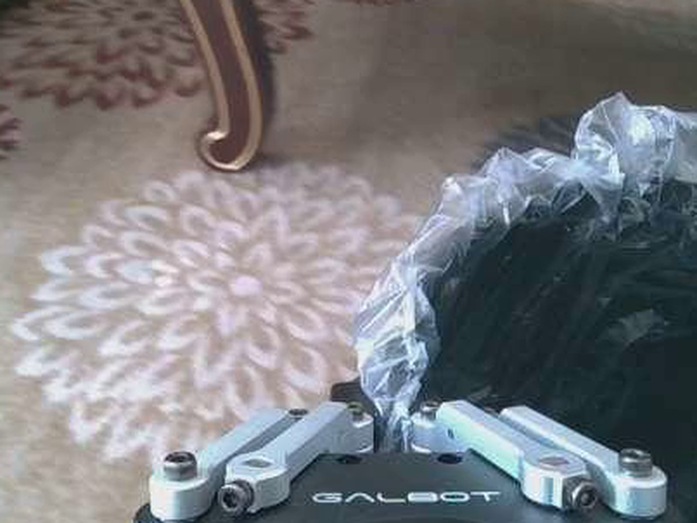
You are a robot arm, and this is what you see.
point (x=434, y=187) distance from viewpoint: 852 millimeters.
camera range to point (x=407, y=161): 888 millimeters.
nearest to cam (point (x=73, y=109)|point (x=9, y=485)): Point (x=9, y=485).
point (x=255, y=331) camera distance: 685 millimeters.
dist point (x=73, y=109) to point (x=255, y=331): 494 millimeters.
